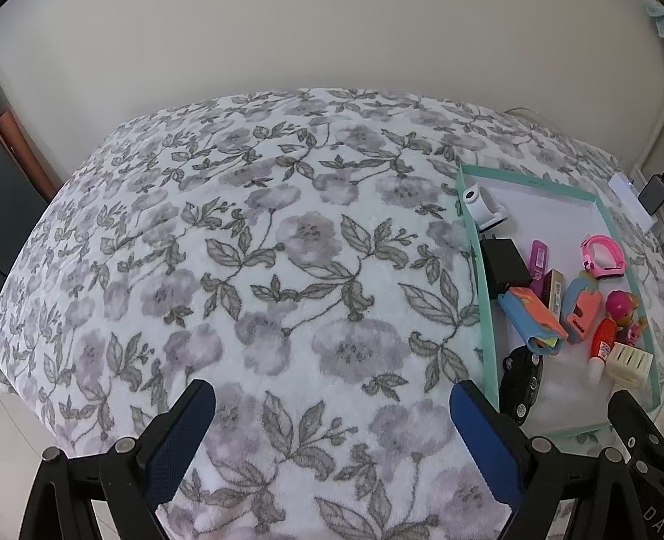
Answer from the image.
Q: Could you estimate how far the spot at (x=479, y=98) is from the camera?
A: 0.465 m.
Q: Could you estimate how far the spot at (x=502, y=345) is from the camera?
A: 0.225 m.
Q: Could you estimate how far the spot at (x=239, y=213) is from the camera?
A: 0.338 m.
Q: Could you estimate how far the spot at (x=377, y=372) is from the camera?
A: 0.228 m.
